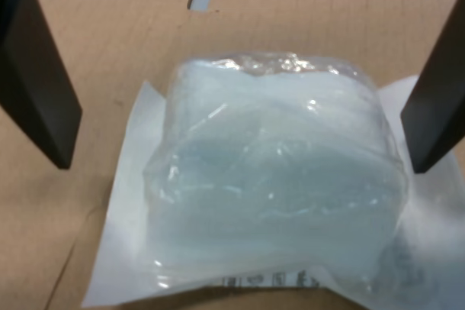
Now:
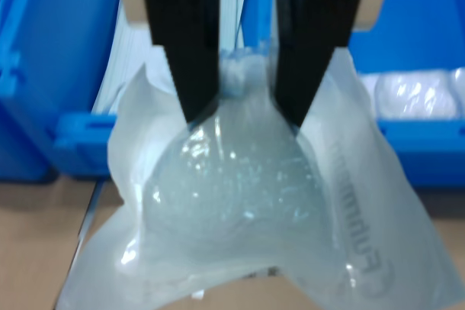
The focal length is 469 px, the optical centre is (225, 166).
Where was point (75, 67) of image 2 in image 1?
out of view
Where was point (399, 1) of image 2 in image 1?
out of view
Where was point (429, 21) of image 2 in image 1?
out of view
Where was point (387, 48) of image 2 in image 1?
out of view
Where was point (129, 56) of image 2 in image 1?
out of view
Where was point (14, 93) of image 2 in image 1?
out of view
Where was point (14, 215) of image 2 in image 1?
out of view
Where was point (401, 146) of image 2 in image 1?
out of view
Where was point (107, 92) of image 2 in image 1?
out of view
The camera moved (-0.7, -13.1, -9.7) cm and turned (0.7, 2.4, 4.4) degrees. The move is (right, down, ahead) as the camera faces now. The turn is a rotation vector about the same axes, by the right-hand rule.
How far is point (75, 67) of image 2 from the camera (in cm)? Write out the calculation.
In image 1: out of view, so can't triangulate
Depth ≈ 32.6 cm
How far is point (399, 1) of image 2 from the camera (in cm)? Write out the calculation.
In image 1: out of view, so can't triangulate
Depth ≈ 39.2 cm
